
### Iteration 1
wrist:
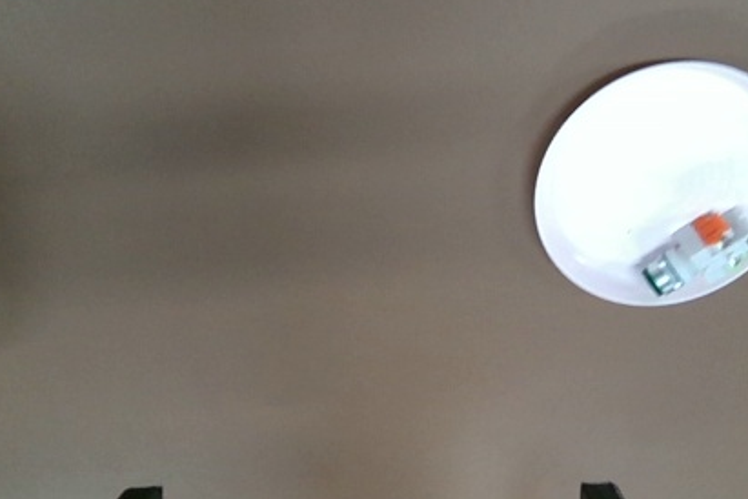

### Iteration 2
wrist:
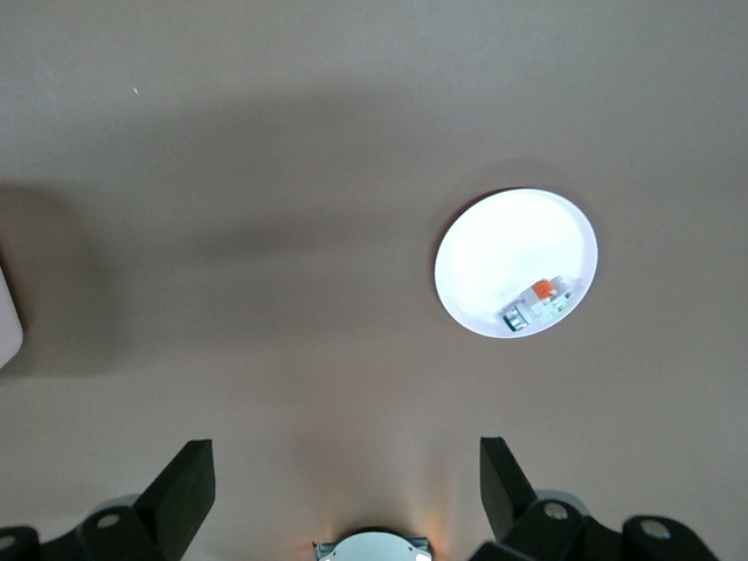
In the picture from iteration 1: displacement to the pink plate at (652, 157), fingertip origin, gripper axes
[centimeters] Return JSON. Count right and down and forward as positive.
{"right_cm": 17.7, "down_cm": -8.0, "forward_cm": 33.7}
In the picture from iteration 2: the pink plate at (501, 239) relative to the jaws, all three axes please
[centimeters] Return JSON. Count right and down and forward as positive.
{"right_cm": 15.7, "down_cm": -6.6, "forward_cm": 36.0}
